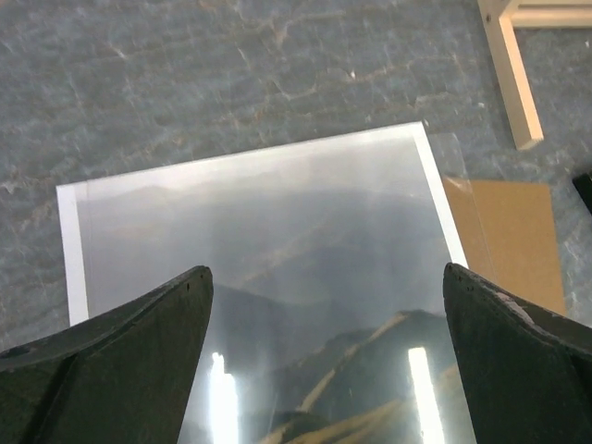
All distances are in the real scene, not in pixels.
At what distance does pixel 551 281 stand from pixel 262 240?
0.24 metres

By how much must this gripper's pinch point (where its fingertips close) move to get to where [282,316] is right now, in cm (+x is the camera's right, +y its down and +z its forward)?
(-2.1, 5.1, 15.0)

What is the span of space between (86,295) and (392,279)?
22.5 centimetres

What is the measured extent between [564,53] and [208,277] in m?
0.43

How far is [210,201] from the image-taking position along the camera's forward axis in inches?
12.54

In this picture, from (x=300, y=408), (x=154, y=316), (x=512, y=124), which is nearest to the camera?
(x=154, y=316)

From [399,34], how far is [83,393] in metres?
0.39

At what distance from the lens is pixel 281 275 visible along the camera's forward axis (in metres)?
0.31

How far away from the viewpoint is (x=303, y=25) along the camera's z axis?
368 millimetres

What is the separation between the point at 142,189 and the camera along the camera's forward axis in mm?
318

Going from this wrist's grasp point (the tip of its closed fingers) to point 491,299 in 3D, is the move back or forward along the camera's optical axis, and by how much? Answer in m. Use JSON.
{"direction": "back", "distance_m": 0.047}

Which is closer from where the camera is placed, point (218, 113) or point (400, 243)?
point (400, 243)

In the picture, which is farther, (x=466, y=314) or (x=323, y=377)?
(x=323, y=377)

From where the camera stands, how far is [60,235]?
1.008 feet

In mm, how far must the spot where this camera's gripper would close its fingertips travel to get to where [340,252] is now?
167

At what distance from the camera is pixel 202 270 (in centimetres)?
14.2

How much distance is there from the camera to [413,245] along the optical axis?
0.32m

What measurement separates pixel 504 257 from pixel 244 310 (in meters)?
0.21

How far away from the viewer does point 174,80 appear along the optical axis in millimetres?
346

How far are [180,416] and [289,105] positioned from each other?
277mm

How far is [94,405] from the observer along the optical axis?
7.8 cm

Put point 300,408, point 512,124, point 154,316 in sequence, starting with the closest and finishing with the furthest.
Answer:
point 154,316 → point 300,408 → point 512,124

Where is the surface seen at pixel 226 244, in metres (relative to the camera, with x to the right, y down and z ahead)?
(-0.052, 0.017, 0.310)

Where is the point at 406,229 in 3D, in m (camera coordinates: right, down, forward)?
(0.091, 0.006, 0.321)

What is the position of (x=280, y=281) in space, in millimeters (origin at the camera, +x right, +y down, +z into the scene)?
(-11, 45, 305)

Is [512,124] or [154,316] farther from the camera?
[512,124]

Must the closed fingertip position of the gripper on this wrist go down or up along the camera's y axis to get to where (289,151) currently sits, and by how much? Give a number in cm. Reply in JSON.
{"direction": "up", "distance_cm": 7.8}
